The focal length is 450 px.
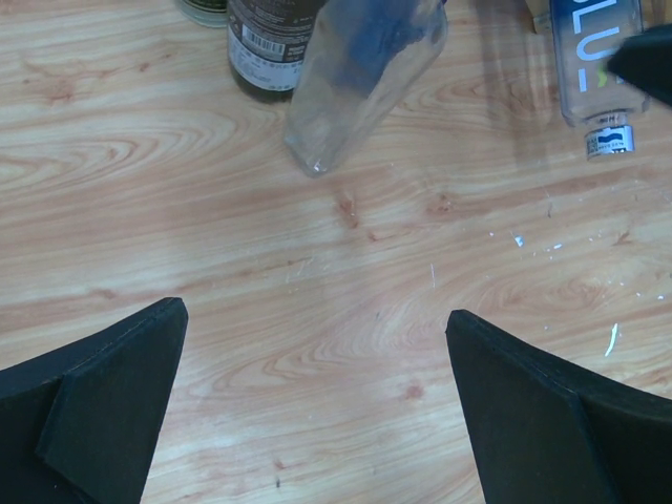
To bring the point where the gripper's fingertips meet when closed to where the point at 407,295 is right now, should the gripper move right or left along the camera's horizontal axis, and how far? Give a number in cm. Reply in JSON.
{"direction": "right", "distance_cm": 7.1}

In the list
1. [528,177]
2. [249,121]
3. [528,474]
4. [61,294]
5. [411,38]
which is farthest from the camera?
[528,177]

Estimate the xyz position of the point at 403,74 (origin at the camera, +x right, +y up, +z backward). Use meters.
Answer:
(0.034, 0.089, -0.229)

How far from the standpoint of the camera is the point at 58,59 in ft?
1.174

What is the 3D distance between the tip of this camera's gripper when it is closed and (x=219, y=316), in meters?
0.241

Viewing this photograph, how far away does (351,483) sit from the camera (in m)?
0.384

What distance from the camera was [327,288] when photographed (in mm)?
392

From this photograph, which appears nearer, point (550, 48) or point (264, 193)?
point (264, 193)

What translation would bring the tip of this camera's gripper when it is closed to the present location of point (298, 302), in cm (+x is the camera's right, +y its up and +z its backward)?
(-2.5, -2.3, -23.7)

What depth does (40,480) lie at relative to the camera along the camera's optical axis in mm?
70

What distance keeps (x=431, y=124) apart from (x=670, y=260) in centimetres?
28.7

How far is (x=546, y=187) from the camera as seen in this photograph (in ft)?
1.468

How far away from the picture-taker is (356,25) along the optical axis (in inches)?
8.10

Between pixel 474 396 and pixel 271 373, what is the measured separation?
27.5 centimetres

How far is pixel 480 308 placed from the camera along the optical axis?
422mm

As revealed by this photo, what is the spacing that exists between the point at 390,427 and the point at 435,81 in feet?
1.045

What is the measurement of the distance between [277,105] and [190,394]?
0.255 metres

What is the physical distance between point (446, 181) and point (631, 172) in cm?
20.4

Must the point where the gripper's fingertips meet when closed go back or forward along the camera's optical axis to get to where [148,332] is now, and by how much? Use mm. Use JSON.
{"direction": "back", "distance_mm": 34}

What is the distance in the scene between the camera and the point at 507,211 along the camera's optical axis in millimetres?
436

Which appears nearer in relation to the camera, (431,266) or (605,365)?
(431,266)

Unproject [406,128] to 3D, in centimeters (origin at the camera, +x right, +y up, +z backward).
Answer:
(6.5, 11.3, -42.0)

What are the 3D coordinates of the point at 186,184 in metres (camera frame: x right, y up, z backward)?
(-0.125, 0.056, -0.373)

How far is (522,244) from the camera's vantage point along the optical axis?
43.7cm

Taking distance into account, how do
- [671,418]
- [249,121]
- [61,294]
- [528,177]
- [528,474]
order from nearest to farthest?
[671,418] < [528,474] < [61,294] < [249,121] < [528,177]

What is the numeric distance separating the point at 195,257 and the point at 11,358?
15.9 cm

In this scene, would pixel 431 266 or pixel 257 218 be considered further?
pixel 431 266
